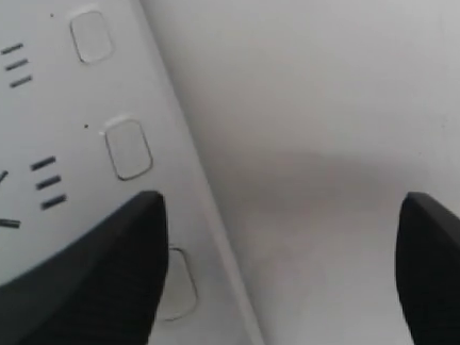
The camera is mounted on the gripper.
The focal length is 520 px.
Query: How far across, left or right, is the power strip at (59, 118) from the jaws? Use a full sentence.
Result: For the fingers to line up with the power strip at (59, 118), the hand should shift 69 millimeters left.
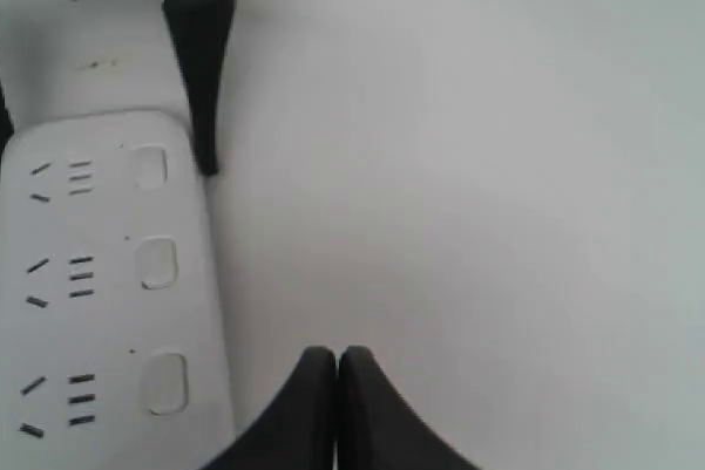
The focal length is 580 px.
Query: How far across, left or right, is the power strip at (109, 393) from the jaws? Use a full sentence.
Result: For the fingers to line up with the power strip at (109, 393), the hand should shift 67 millimeters left.
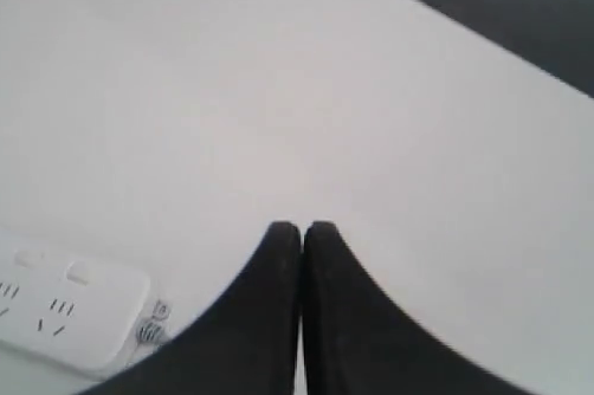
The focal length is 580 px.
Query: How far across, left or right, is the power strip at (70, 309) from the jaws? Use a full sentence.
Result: For the fingers to line up with the power strip at (70, 309), the hand should shift 144 millimeters left.
